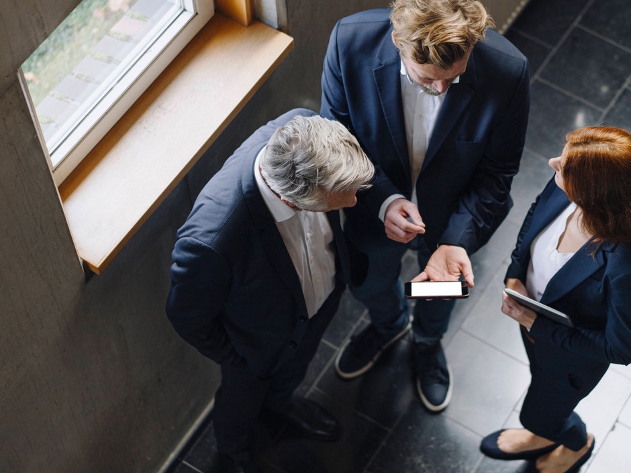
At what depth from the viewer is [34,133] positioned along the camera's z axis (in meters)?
2.16

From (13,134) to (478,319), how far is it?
2.64 m

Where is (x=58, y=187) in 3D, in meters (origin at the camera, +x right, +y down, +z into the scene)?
(-0.75, -0.14, 2.66)

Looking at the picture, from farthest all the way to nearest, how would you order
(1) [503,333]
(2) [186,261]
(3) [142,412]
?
(1) [503,333] > (3) [142,412] > (2) [186,261]

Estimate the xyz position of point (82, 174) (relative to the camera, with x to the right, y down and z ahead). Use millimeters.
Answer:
(-688, -185, 2694)

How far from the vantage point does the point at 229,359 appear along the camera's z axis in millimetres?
2990

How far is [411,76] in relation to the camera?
2646 millimetres

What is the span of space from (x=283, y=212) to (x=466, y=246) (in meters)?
0.83

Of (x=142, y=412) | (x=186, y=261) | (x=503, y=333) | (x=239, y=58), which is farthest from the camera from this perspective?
(x=503, y=333)

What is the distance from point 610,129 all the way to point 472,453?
73.0 inches

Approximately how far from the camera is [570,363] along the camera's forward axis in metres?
2.95

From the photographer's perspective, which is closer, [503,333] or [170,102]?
[170,102]

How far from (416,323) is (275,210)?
1541 millimetres

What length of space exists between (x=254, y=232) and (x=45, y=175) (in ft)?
1.94

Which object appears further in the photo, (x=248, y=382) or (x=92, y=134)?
(x=248, y=382)

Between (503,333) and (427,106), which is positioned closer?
(427,106)

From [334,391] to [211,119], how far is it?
5.48 feet

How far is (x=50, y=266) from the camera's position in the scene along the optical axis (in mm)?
2476

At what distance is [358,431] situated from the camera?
12.8ft

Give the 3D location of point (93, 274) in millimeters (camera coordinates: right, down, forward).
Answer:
(-660, 114, 2708)

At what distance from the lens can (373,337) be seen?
407 centimetres

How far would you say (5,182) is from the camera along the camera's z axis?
7.08 feet

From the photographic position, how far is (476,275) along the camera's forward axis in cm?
430
